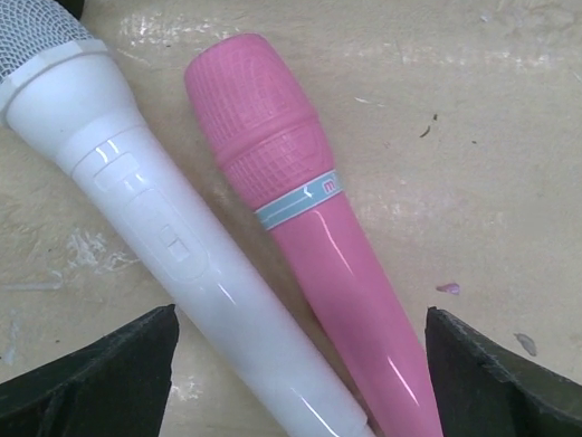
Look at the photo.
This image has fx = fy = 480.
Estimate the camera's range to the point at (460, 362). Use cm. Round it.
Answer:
11 centimeters.
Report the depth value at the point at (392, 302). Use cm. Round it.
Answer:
19 centimeters.
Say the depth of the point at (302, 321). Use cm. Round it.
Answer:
22 centimeters.
